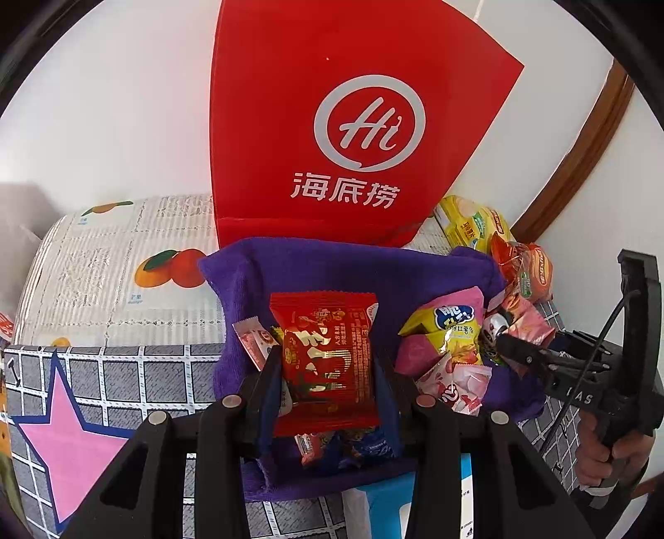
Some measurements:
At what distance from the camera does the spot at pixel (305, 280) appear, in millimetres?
Around 238 mm
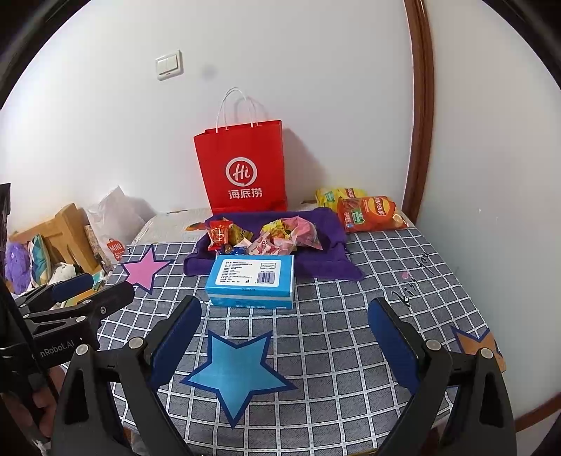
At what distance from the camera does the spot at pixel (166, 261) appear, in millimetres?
Around 502 mm
